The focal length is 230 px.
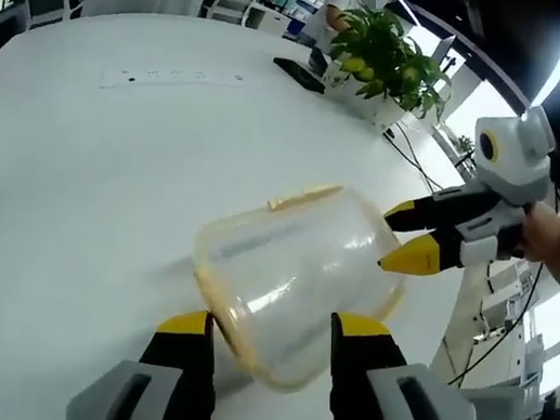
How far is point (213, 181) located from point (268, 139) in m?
0.12

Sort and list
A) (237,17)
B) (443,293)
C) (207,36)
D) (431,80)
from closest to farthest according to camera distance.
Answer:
(443,293) < (431,80) < (207,36) < (237,17)

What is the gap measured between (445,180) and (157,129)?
106.2cm

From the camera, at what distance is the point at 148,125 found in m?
0.23

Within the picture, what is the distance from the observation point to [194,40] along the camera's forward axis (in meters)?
0.43

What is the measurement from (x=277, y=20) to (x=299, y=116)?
3.07 m

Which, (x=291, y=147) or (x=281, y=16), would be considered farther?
(x=281, y=16)

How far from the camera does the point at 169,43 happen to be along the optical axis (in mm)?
374

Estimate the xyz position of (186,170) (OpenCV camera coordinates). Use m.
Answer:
(-0.096, -0.041, 0.222)

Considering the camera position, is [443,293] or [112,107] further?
[443,293]

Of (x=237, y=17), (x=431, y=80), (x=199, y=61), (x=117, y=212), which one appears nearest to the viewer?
(x=117, y=212)

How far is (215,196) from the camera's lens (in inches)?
8.76

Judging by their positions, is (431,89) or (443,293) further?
(431,89)

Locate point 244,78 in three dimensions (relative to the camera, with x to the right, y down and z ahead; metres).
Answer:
(-0.071, -0.266, 0.405)

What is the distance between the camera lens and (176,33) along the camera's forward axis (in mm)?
427

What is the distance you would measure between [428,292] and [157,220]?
0.41 m

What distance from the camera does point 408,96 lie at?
515 mm

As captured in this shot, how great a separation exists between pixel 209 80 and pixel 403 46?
0.50 m

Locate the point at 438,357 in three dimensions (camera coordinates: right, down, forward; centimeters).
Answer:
(140.6, 130.7, 134.0)

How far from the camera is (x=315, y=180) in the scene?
12.54 inches

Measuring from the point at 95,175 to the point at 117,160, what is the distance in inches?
1.15

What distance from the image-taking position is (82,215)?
0.465 ft

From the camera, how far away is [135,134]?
212mm
